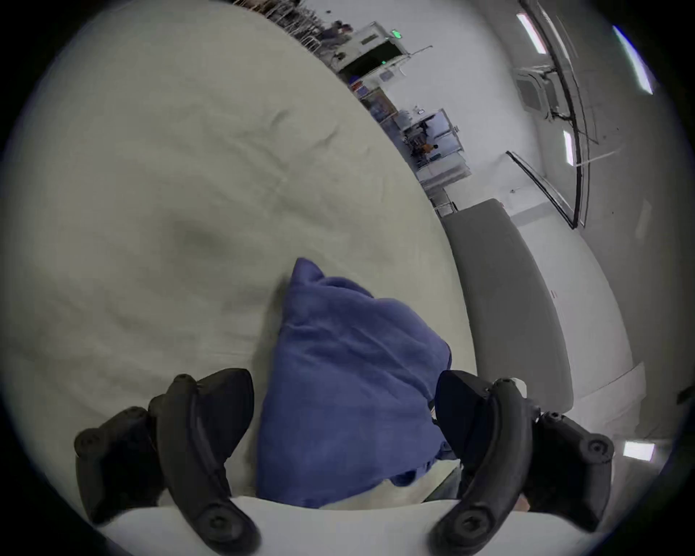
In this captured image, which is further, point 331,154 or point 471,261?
point 471,261

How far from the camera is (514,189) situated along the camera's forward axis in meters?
6.265

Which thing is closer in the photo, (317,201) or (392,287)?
(317,201)

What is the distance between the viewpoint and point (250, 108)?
165 millimetres

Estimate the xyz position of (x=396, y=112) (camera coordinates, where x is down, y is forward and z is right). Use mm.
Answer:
(-4938, 4693, 1444)

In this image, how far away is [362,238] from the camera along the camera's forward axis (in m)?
0.268

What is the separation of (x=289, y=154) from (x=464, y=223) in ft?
4.856

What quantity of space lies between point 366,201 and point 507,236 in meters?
1.239

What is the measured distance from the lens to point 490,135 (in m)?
4.905

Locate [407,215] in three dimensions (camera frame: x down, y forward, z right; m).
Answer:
(-0.176, 0.534, 0.164)

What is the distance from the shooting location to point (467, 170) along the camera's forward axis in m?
5.295

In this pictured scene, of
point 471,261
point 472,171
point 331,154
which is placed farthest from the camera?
point 472,171

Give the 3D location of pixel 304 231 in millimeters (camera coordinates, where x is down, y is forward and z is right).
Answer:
(-46, 193, -42)

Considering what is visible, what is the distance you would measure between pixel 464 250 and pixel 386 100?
5.949 meters

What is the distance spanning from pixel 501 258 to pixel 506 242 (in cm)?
12.8

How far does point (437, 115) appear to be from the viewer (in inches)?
202.34

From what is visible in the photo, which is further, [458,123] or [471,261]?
[458,123]

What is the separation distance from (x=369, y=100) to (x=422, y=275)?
6.514 metres

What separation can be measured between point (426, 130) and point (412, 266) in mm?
8080

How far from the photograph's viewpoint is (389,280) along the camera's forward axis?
293mm

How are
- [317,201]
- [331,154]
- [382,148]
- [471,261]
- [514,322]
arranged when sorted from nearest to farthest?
[317,201], [331,154], [382,148], [514,322], [471,261]

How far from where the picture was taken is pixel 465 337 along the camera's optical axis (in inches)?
30.28

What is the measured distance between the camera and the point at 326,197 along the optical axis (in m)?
0.231
